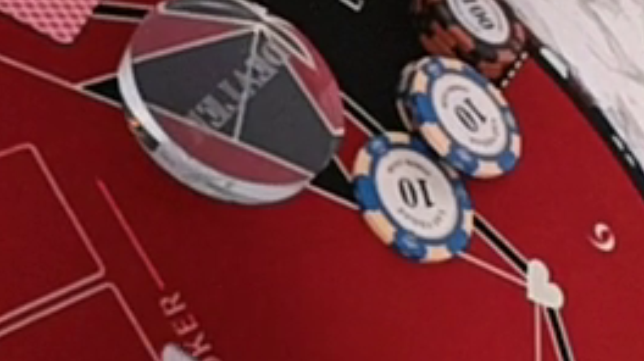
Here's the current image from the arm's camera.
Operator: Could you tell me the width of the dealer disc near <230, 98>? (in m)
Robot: 0.06
